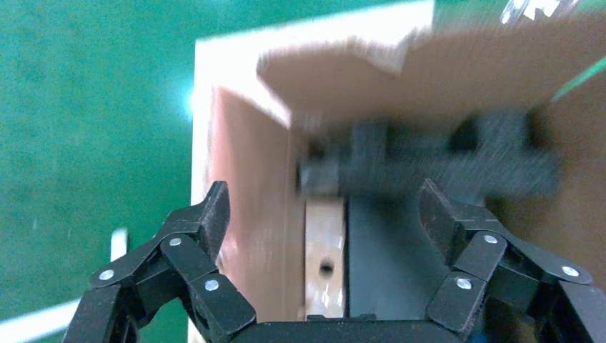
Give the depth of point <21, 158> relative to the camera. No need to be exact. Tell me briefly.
It's roughly 546 millimeters from the lens.
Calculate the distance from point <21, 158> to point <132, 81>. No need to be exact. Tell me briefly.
About 238 millimeters, straight-line.
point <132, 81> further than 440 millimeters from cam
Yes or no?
yes
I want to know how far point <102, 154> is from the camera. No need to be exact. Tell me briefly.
About 554 millimeters from the camera.
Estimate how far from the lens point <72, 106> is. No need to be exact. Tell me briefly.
I'd estimate 557 millimeters.
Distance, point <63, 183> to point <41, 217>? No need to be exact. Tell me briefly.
About 69 millimeters apart.
